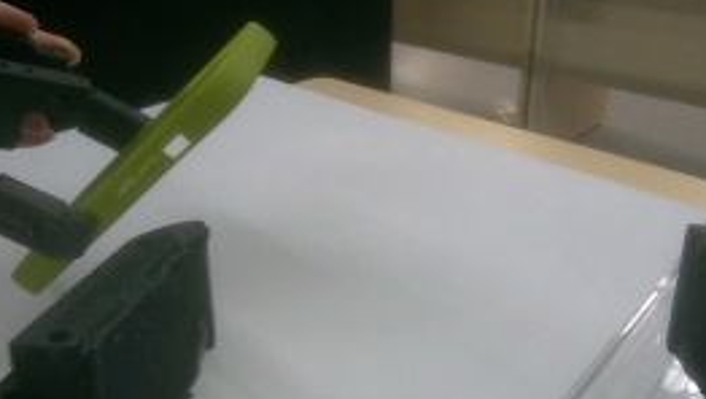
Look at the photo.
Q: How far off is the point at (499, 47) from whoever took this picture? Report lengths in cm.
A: Roughly 186.3 centimeters.
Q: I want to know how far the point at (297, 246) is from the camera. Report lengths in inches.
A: The depth is 15.1 inches.
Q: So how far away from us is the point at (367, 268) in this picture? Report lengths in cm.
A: Estimated at 35.9 centimeters.
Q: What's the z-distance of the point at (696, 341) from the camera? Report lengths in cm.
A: Roughly 9.0 centimeters from the viewpoint.
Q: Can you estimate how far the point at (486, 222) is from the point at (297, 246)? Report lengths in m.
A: I get 0.129 meters.
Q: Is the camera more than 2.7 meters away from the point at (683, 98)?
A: No
